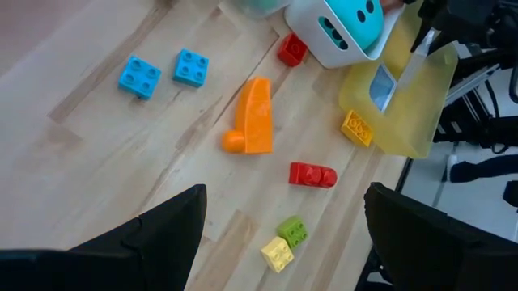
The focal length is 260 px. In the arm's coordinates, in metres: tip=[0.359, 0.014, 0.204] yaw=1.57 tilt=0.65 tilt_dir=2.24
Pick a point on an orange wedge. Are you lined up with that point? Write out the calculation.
Orange wedge: pixel (255, 117)
Going straight down, the gripper lands at: (172, 171)
Error right in the picture ≈ 0.091 m
Error up in the picture ≈ 0.064 m
Picture right, in the arm's axes = (cos(yaw), sin(yaw)) = (cos(1.57), sin(1.57)) = (0.001, 1.000)
Picture up, in the arm's axes = (-sin(yaw), cos(yaw)) = (-1.000, 0.001)
Move = error right × picture right + error up × picture up = 0.091 × (0.001, 1.000) + 0.064 × (-1.000, 0.001) = (-0.064, 0.091) m
Goal = tip + move = (0.359, 0.014) + (-0.064, 0.091) = (0.295, 0.105) m
Distance to move = √((-0.064)² + 0.091²) = 0.111 m
Lined up (within 0.02 m)? 0.111 ≥ 0.02, so no
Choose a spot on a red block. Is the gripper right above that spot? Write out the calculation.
Red block: pixel (312, 175)
Going straight down, the gripper lands at: (172, 171)
Error right in the picture ≈ 0.178 m
Error up in the picture ≈ -0.009 m
Picture right, in the arm's axes = (cos(yaw), sin(yaw)) = (cos(1.57), sin(1.57)) = (0.001, 1.000)
Picture up, in the arm's axes = (-sin(yaw), cos(yaw)) = (-1.000, 0.001)
Move = error right × picture right + error up × picture up = 0.178 × (0.001, 1.000) + (-0.009) × (-1.000, 0.001) = (0.009, 0.178) m
Goal = tip + move = (0.359, 0.014) + (0.009, 0.178) = (0.368, 0.192) m
Distance to move = √(0.009² + 0.178²) = 0.178 m
Lined up (within 0.02 m)? 0.178 ≥ 0.02, so no
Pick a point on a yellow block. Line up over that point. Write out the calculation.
Yellow block: pixel (357, 128)
Going straight down, the gripper lands at: (172, 171)
Error right in the picture ≈ 0.288 m
Error up in the picture ≈ 0.062 m
Picture right, in the arm's axes = (cos(yaw), sin(yaw)) = (cos(1.57), sin(1.57)) = (0.001, 1.000)
Picture up, in the arm's axes = (-sin(yaw), cos(yaw)) = (-1.000, 0.001)
Move = error right × picture right + error up × picture up = 0.288 × (0.001, 1.000) + 0.062 × (-1.000, 0.001) = (-0.062, 0.288) m
Goal = tip + move = (0.359, 0.014) + (-0.062, 0.288) = (0.297, 0.302) m
Distance to move = √((-0.062)² + 0.288²) = 0.295 m
Lined up to begin with (within 0.02 m)? 0.295 ≥ 0.02, so no
